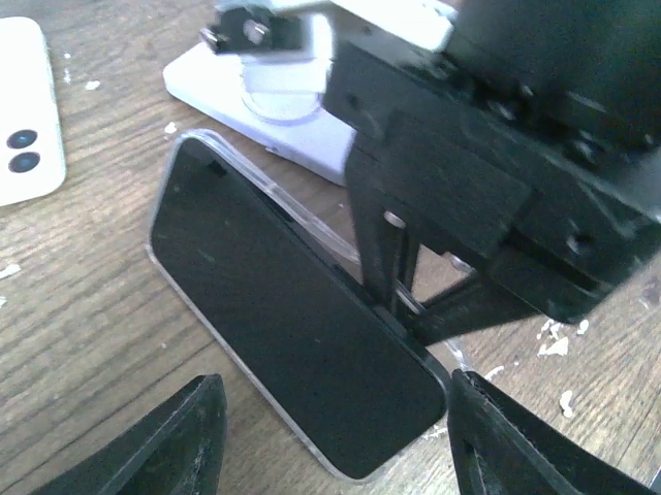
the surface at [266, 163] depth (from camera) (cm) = 25
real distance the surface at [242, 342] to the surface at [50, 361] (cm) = 9
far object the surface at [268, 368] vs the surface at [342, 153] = surface at [342, 153]
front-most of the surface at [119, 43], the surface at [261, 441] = surface at [261, 441]
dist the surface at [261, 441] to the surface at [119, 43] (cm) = 28
